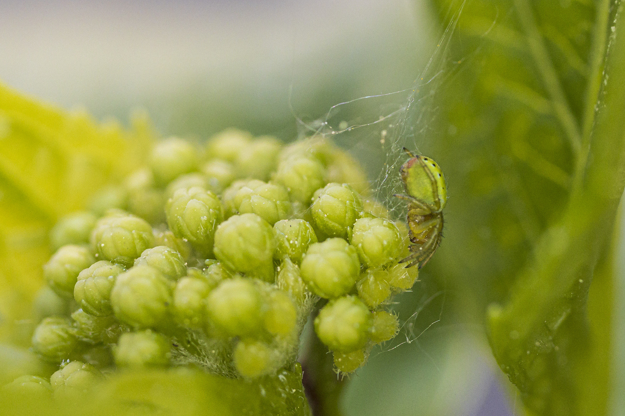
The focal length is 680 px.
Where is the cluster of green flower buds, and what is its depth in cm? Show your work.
Location: (221, 264)
Edge pixels: (37, 304), (402, 226)
Apparent size = √((402 - 37)² + (304 - 226)²) = 373 px
Actual size ≈ 1.8 cm
Distance from the camera = focal length · actual size / apparent size = 680 · 1.8 / 373 = 3.3 cm
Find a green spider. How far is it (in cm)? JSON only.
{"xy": [422, 207], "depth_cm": 3.3}
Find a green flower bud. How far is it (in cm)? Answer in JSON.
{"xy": [195, 217], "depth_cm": 3.4}
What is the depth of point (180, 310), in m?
0.030
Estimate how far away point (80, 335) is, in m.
0.035
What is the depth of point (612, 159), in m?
0.033
